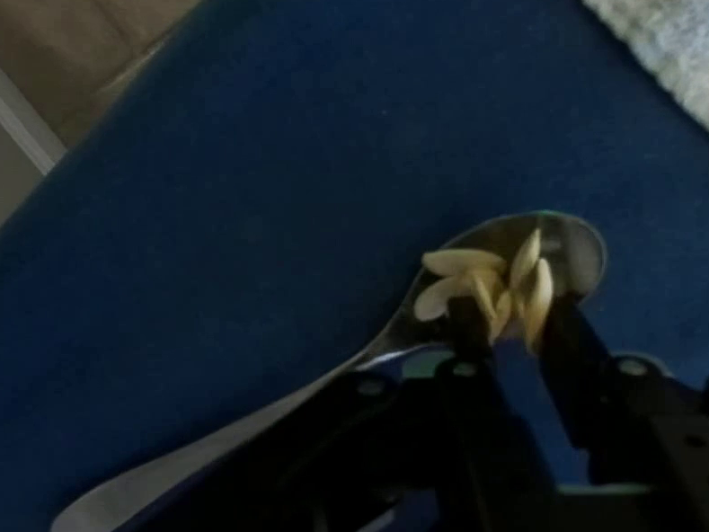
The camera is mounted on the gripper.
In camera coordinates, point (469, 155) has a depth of 173 mm.
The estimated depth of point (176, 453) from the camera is 193 mm.
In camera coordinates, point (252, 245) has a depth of 181 mm.
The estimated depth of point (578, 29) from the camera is 165 mm.
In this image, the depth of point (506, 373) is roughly 185 mm.
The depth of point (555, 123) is 170 mm.
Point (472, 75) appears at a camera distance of 169 mm.
